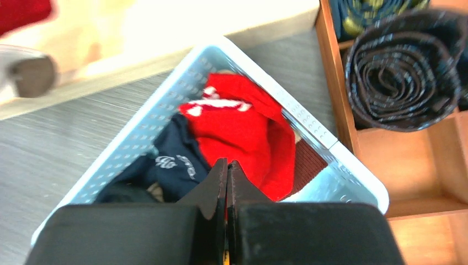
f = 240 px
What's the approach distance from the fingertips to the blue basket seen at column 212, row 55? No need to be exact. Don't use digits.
Twelve centimetres.
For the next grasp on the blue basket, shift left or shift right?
Left.
